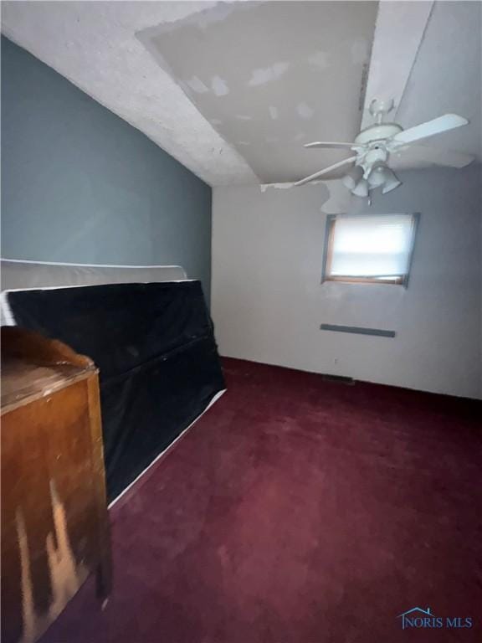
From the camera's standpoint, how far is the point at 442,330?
116 inches

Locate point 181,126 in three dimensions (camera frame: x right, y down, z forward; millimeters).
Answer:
(-504, -1638, 2176)

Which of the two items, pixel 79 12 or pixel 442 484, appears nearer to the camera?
pixel 79 12

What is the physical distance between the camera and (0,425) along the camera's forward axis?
27.1 inches

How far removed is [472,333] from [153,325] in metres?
3.37

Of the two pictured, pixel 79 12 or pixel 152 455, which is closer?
pixel 79 12

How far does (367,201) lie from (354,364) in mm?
2001

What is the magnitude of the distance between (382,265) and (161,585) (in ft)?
11.1

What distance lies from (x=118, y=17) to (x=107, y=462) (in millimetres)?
2311

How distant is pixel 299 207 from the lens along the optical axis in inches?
132

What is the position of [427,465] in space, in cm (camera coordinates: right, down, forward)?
(138, 107, 191)

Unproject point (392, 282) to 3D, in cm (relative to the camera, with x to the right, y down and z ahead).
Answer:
(182, -47, 309)

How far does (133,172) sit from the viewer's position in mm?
2270

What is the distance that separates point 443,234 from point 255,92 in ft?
8.09

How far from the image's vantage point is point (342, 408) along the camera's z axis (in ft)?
8.84

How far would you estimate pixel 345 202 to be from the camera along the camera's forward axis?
124 inches

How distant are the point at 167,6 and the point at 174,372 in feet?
7.15

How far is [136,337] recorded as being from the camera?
198 cm

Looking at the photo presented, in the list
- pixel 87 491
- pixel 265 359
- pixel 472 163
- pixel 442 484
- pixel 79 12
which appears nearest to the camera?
pixel 87 491

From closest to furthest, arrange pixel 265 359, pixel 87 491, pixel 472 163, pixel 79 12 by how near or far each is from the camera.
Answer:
pixel 87 491, pixel 79 12, pixel 472 163, pixel 265 359

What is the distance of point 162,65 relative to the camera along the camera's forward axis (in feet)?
4.92

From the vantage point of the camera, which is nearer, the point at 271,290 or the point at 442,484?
the point at 442,484

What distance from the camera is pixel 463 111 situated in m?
1.76
